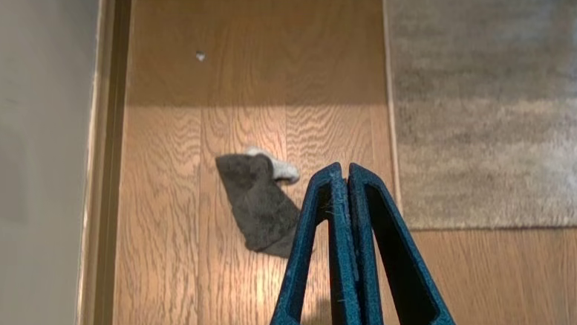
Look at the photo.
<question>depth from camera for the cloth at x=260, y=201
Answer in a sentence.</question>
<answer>The distance between the camera and the cloth at x=260, y=201 comes out to 25.4 inches.</answer>
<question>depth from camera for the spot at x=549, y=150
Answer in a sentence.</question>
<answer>The distance between the camera and the spot at x=549, y=150 comes out to 27.8 inches.</answer>
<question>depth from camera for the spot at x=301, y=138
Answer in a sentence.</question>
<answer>The distance between the camera and the spot at x=301, y=138 comes out to 28.6 inches.</answer>
